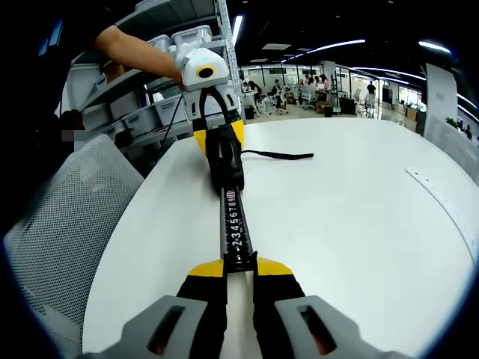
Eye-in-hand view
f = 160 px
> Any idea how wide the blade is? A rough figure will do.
I'd say 25 mm.
